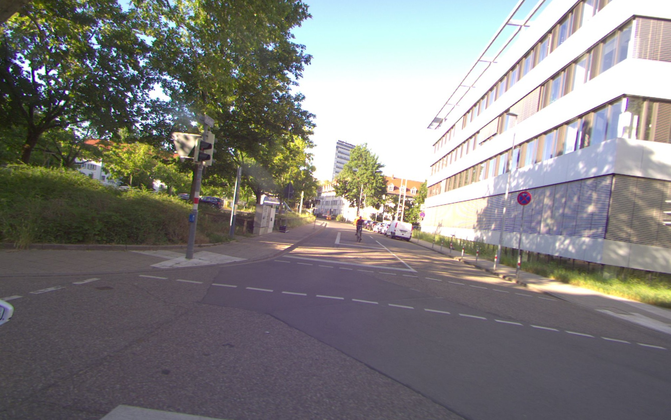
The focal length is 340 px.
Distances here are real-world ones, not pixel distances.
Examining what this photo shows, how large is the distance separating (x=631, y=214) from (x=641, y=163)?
7.71ft

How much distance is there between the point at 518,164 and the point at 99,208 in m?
28.4

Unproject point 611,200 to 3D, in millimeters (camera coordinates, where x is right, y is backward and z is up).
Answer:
(13467, -16897, 908)

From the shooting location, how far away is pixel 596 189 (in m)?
18.0

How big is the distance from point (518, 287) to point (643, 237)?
9.38m

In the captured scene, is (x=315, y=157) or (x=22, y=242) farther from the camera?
(x=315, y=157)

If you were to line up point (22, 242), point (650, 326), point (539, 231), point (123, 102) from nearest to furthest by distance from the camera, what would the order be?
point (22, 242), point (650, 326), point (123, 102), point (539, 231)

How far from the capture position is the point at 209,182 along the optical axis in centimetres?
1741

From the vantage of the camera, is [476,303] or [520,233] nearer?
[476,303]

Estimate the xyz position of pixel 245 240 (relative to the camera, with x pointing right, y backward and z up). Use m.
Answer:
(-3.84, -14.48, -0.87)

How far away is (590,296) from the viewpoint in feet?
38.6

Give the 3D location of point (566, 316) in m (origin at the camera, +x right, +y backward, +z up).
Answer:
(5.34, -8.01, -2.17)

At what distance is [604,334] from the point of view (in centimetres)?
683

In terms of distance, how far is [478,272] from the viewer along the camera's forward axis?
51.6 ft

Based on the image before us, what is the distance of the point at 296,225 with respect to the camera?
1219 inches

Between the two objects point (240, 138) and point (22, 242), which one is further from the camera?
point (240, 138)

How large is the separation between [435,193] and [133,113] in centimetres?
4803

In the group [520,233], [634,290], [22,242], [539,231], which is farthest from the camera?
[520,233]

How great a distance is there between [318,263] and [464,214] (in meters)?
32.1

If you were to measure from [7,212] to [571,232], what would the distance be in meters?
23.9

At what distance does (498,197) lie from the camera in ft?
99.7

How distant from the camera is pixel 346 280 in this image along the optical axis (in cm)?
863

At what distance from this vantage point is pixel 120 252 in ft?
26.5
